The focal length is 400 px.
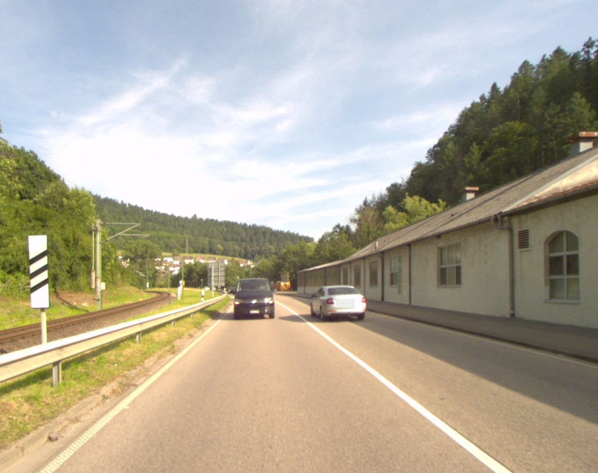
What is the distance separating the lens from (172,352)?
31.0 feet

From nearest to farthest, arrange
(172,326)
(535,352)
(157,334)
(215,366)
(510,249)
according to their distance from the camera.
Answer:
(215,366), (535,352), (157,334), (172,326), (510,249)

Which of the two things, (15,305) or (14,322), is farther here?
(15,305)

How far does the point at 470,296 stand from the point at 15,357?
17001 mm

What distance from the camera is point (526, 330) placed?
12007 millimetres

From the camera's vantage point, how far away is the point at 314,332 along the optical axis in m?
13.3

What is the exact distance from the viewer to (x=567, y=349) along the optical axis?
8.86 meters

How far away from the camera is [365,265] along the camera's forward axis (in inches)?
1413

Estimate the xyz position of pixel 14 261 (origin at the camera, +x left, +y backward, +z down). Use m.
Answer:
(26.45, -34.77, 2.36)

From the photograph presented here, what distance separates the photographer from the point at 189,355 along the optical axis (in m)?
9.40

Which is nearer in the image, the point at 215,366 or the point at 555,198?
the point at 215,366

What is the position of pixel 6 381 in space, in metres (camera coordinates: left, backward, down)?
(3.40, -4.19, 1.67)

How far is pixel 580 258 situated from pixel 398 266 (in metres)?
15.3

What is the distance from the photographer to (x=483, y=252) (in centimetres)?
1739

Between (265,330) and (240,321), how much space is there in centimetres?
388

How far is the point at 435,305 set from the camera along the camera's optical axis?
21.7m

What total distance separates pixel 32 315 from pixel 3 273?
1002cm

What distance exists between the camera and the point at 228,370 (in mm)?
7698

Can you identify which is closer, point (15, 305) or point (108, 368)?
point (108, 368)

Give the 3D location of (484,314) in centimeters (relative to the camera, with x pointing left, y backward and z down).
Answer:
(-738, -1699, 326)

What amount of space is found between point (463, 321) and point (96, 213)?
176ft

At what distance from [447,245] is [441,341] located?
11.0 metres

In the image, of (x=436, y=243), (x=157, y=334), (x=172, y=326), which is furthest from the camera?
(x=436, y=243)
